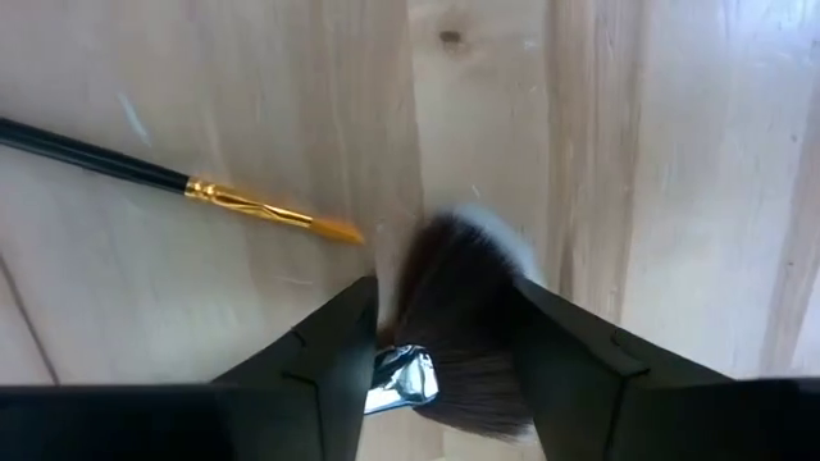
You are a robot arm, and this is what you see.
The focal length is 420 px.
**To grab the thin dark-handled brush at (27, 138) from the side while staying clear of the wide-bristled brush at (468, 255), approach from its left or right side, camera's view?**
left

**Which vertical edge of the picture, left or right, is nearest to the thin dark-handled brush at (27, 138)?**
left

